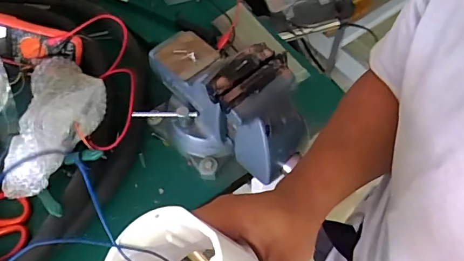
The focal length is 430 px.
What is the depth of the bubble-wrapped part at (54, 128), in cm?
64.5
